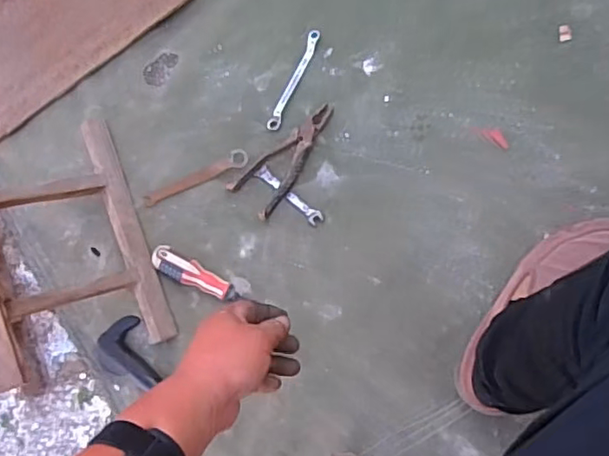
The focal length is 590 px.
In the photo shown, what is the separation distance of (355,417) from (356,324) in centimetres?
11.4

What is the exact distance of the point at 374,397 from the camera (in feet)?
2.392

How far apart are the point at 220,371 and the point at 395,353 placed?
334mm

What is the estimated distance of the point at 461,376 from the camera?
684mm

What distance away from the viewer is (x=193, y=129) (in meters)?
0.802

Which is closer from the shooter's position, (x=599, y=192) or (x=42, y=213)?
(x=599, y=192)

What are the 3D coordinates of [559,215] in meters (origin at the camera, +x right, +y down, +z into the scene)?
(0.301, -0.015, 0.707)

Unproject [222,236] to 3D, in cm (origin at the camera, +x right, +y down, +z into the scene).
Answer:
(-10.9, 1.1, 78.4)

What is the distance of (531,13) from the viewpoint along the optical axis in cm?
72.3

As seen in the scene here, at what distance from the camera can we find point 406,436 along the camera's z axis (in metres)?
0.721

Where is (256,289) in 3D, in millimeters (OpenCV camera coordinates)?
(-63, 81, 772)

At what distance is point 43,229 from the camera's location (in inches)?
33.08

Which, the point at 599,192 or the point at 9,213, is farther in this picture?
the point at 9,213

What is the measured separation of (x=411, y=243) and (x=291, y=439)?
11.46 inches

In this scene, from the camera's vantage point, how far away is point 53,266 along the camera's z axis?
84.1 centimetres

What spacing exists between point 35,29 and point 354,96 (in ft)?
1.547

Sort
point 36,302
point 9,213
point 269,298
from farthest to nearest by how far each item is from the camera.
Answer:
point 9,213 > point 269,298 > point 36,302

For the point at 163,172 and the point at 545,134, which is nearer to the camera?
the point at 545,134

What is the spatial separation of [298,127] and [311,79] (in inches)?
2.61

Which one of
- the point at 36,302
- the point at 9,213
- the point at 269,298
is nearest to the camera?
the point at 36,302

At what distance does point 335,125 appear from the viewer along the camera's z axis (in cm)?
76.3

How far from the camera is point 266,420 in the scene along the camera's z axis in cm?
75.4

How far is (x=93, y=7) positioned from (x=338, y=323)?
0.552 metres
